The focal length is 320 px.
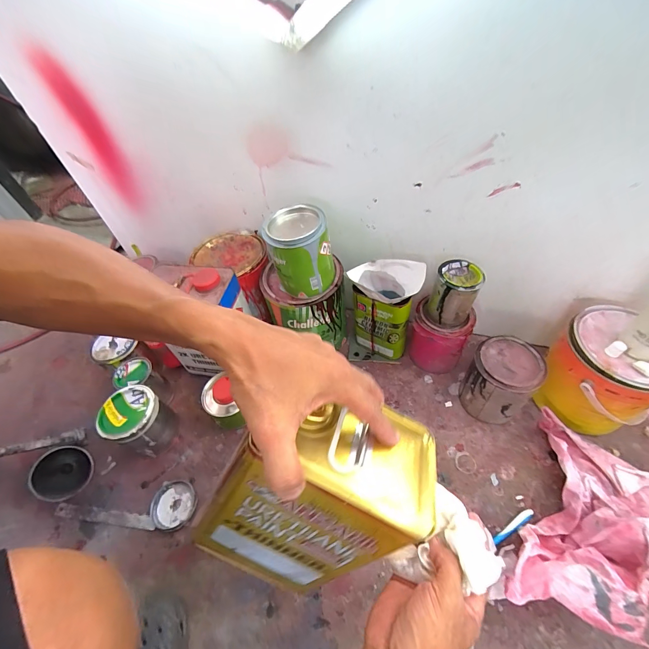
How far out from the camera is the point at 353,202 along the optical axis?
23.77 inches

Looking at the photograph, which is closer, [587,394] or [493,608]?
[493,608]

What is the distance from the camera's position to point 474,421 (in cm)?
61.2

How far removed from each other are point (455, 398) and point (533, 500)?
0.20 metres

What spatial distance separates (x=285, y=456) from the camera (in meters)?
0.22

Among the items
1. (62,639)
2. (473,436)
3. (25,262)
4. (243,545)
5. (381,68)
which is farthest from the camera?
(473,436)

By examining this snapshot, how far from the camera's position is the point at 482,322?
688 mm

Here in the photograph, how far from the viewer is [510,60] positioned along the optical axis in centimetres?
37.7

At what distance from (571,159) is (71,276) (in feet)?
1.95

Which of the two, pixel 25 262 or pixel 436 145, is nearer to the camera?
pixel 25 262

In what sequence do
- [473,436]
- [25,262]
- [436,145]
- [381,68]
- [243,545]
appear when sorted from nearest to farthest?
1. [25,262]
2. [243,545]
3. [381,68]
4. [436,145]
5. [473,436]

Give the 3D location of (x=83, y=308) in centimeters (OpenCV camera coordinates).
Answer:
(-18.3, -1.2, 24.5)

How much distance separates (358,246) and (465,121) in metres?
0.28

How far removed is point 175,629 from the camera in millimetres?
441

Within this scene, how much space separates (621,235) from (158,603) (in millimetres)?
874

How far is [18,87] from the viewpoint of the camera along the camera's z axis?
2.249ft

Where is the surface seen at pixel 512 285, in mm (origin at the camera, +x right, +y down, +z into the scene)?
(358, -75, 614)

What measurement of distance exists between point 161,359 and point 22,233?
0.54m

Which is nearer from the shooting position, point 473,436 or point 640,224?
point 640,224

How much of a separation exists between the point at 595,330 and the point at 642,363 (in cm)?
7.3

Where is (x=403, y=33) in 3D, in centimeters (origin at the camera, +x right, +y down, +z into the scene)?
(9.3, -34.3, 37.9)

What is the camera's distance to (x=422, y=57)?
0.40 m

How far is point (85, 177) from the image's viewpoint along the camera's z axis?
0.81 m
